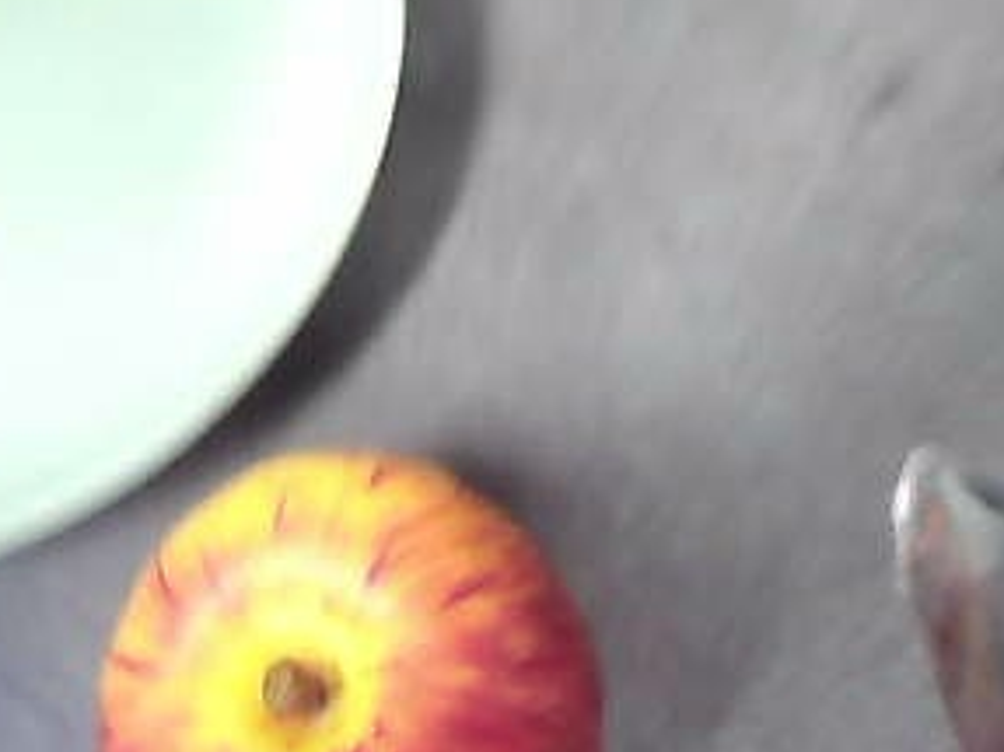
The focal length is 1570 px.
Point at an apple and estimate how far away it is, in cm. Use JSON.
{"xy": [348, 669], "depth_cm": 20.3}
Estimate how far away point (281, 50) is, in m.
0.31
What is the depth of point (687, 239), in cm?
28.7
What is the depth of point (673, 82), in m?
0.30
